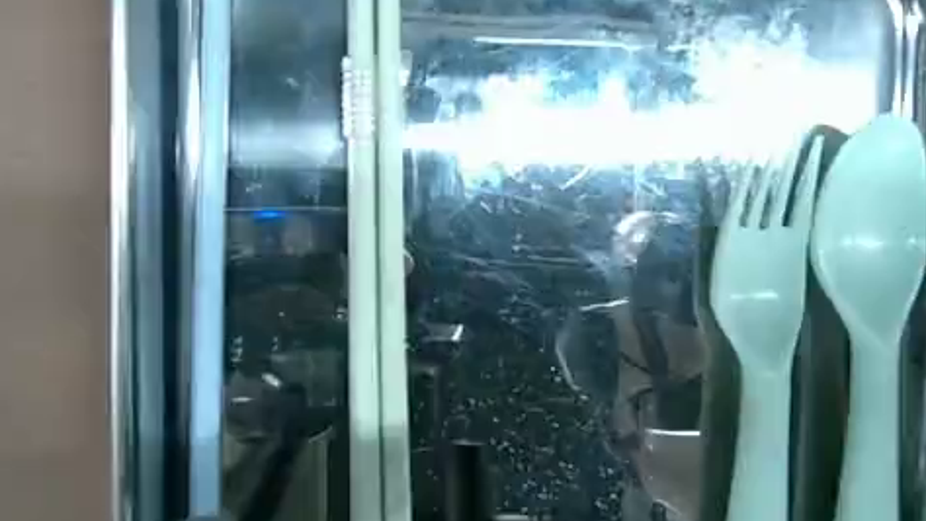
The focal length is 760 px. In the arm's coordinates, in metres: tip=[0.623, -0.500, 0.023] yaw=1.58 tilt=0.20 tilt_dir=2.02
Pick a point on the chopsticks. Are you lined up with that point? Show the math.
Chopsticks: pixel (374, 342)
Where the gripper would land: (372, 453)
Gap right in the image ≈ 0.000 m
Gap up in the image ≈ 0.025 m
Image right, in the arm's axes = (cos(yaw), sin(yaw)) = (cos(1.58), sin(1.58)) = (-0.009, 1.000)
Image up, in the arm's axes = (-sin(yaw), cos(yaw)) = (-1.000, -0.009)
Move = gap right × image right + gap up × image up = 0.000 × (-0.009, 1.000) + 0.025 × (-1.000, -0.009) = (-0.025, 0.000) m
Target = tip + move = (0.623, -0.500) + (-0.025, 0.000) = (0.598, -0.500) m
Distance to move = √((-0.025)² + 0.000²) = 0.025 m
Lined up (within 0.02 m)? 0.025 ≥ 0.02, so no
